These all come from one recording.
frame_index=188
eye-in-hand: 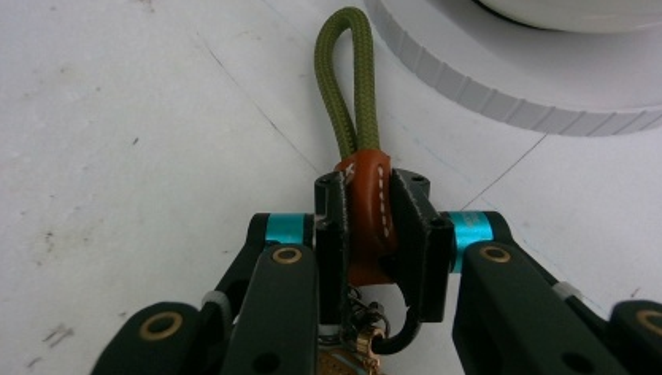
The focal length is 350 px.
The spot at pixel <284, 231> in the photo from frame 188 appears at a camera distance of 3 inches.
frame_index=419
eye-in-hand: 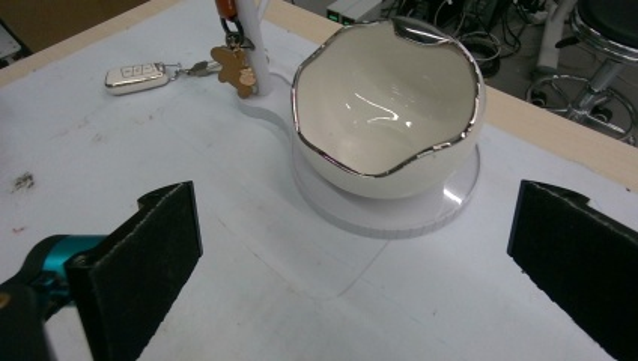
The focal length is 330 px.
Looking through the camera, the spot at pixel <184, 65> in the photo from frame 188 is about 6 inches away.
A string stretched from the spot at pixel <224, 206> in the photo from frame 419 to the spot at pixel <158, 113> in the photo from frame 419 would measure 6 inches.
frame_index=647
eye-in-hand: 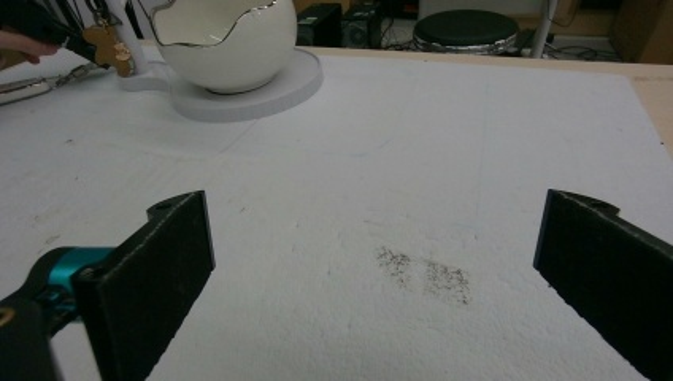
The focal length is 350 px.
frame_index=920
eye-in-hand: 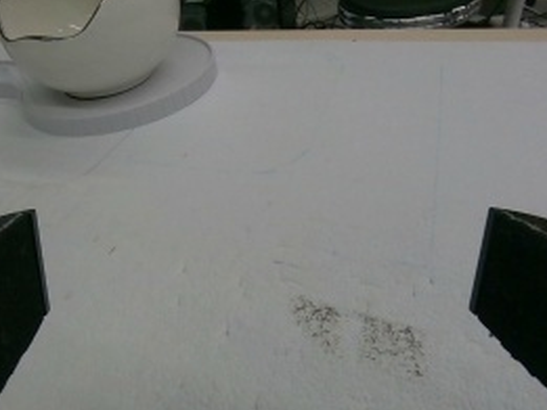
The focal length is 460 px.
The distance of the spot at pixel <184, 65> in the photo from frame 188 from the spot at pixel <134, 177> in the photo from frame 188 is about 2 inches.
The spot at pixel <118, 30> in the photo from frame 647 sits 15 inches from the camera.
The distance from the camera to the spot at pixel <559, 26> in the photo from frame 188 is 4 inches.
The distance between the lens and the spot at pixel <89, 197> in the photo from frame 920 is 10 inches.
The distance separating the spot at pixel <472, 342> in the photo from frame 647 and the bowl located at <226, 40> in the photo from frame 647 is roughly 11 inches.
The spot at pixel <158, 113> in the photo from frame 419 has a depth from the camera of 14 inches.
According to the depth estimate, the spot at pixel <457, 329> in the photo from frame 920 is 7 inches from the camera.
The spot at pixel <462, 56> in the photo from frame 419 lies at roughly 8 inches from the camera.
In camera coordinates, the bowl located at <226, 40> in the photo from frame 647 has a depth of 11 inches.
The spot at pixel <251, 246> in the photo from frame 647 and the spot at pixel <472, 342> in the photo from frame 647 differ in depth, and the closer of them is the spot at pixel <472, 342> in the photo from frame 647.
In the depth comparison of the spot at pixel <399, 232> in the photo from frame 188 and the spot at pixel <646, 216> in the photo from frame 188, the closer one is the spot at pixel <399, 232> in the photo from frame 188.
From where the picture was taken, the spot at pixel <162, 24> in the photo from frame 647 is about 13 inches away.
